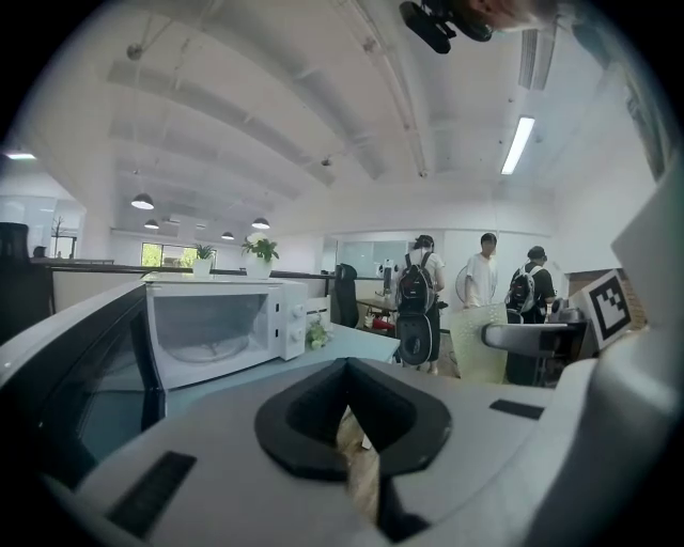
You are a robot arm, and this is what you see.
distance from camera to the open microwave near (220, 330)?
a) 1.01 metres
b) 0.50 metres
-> b)
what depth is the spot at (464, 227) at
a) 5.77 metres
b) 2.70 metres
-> b)
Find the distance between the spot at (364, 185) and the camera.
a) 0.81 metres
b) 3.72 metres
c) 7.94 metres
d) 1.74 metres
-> b)
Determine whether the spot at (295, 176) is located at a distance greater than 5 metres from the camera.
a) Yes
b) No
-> b)
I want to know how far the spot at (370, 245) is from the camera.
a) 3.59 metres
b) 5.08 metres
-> b)
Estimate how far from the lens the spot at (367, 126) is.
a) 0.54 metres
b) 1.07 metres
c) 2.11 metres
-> c)
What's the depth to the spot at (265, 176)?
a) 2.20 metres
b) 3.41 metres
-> b)
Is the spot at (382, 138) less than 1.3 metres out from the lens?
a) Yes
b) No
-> b)
